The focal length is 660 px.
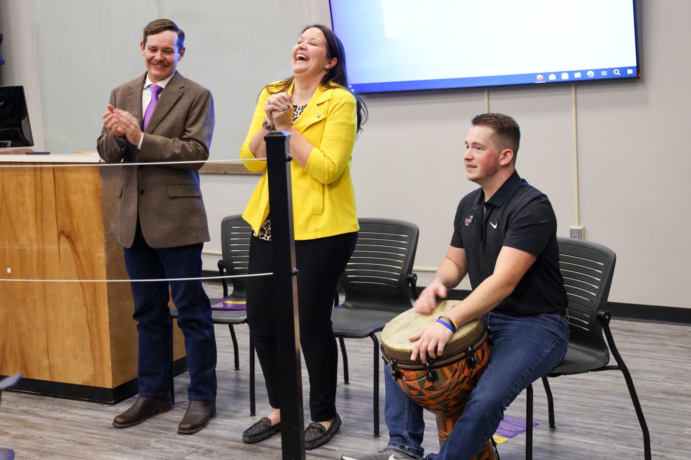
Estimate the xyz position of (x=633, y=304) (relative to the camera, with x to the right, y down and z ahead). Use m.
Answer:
(1.72, 0.45, 3.95)

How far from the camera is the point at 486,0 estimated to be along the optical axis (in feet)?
13.1

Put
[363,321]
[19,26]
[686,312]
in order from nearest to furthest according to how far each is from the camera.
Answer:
[363,321]
[686,312]
[19,26]

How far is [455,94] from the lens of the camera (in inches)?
167

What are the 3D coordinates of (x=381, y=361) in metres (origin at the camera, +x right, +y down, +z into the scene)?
(0.19, 0.71, 3.56)

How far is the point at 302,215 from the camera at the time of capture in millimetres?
2289

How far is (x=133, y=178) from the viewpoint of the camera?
2.53m

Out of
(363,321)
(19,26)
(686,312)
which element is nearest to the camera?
(363,321)

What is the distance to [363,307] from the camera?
9.34 ft

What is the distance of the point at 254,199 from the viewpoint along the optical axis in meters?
2.38

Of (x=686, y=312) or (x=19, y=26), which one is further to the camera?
(x=19, y=26)

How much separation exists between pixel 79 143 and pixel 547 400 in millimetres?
4599

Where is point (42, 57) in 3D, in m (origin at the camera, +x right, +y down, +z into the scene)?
(-2.67, -1.52, 5.82)

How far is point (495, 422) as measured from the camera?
1795 mm

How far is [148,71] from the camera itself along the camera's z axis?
259 cm

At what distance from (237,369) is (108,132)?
1.45 metres

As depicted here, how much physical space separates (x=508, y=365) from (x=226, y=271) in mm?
1624

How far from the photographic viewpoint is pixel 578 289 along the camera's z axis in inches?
88.9

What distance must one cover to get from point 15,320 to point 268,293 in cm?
141

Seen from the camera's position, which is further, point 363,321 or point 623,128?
point 623,128

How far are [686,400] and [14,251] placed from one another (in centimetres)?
293

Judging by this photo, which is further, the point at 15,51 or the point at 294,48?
the point at 15,51

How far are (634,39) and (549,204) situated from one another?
7.06 ft
